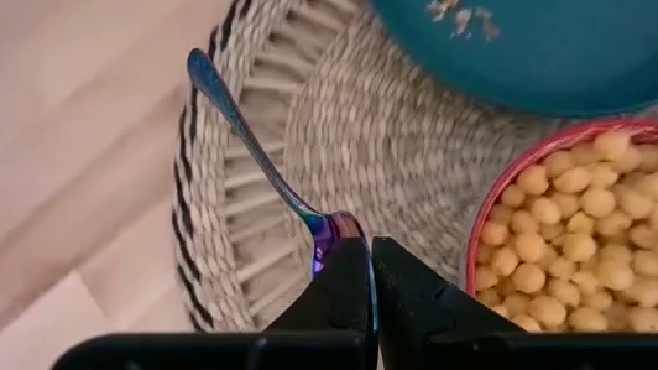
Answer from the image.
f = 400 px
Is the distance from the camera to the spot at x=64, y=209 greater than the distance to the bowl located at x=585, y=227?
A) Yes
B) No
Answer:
A
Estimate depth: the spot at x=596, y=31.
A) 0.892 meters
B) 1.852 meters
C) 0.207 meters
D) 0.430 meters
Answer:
C
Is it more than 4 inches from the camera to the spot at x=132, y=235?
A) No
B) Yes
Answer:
B
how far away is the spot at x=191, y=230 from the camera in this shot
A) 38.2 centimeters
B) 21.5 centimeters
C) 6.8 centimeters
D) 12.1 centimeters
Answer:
B
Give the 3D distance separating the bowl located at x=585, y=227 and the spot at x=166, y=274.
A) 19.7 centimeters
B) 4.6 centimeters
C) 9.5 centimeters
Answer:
A
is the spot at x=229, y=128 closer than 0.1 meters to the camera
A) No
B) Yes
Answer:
A
